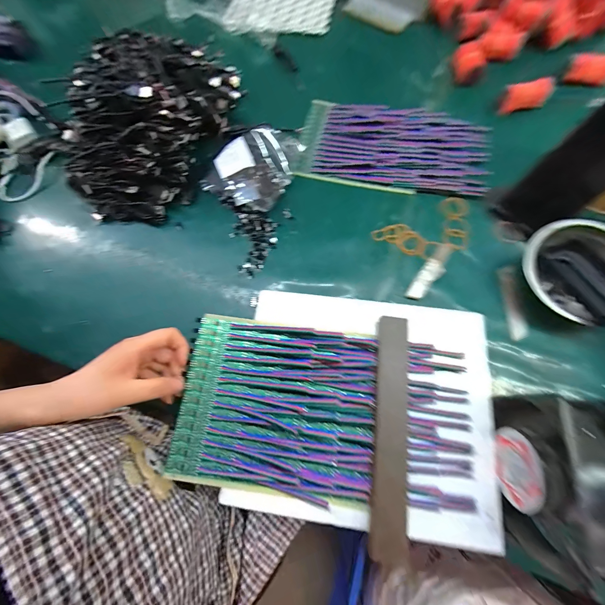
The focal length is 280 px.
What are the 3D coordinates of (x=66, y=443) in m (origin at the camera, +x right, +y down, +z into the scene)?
(-0.190, 0.113, 0.223)

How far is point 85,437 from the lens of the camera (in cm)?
23.9

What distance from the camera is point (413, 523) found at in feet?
0.81

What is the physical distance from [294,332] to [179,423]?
14.7 centimetres

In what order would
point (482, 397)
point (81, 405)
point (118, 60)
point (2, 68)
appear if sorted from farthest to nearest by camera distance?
1. point (2, 68)
2. point (118, 60)
3. point (482, 397)
4. point (81, 405)

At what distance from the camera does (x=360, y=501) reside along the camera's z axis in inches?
10.03

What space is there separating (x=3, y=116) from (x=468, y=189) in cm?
75.3

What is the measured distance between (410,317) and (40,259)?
1.691ft

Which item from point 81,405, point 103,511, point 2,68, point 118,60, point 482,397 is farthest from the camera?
point 2,68

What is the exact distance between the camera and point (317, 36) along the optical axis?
55.2 centimetres

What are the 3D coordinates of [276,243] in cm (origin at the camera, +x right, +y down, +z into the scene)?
(-3.7, -8.3, 39.4)

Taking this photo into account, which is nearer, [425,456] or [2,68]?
[425,456]

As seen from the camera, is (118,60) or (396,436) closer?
(396,436)

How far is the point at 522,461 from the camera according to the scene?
233 millimetres

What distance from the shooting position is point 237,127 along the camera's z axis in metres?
0.47

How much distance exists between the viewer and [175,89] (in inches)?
15.09

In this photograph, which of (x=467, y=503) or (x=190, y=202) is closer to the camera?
(x=467, y=503)

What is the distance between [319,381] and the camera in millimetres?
289

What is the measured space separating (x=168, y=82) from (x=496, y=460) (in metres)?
0.60

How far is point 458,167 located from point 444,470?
0.40 m

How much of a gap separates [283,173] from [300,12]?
436 millimetres

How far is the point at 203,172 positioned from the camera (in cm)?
42.0

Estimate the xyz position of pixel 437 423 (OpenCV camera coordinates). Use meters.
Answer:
(0.134, 0.120, 0.276)
